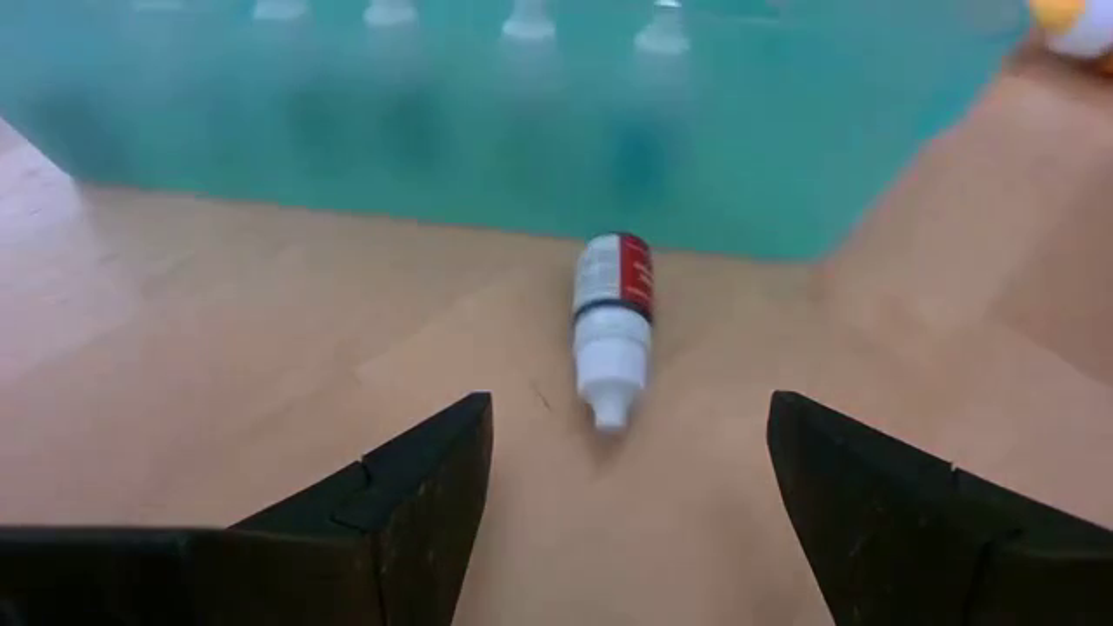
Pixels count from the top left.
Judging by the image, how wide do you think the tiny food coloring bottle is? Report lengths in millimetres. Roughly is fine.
17 mm

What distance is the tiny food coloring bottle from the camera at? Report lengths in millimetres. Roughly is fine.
122 mm

